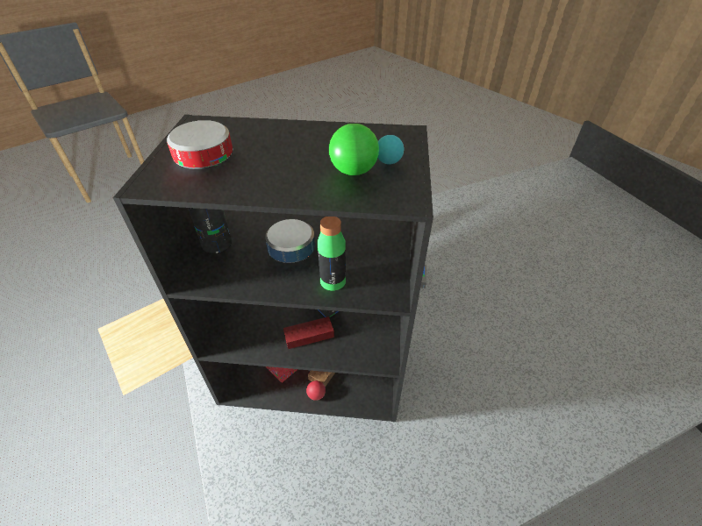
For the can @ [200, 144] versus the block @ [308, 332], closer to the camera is the can.
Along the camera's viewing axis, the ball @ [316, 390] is 90.3 cm out.
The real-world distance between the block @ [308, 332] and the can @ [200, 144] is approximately 41.0 cm.
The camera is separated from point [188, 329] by 74.3 cm.
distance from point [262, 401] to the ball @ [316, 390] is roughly 13.0 cm
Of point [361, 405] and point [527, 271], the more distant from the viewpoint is point [527, 271].
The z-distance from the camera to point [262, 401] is 92.8 cm.
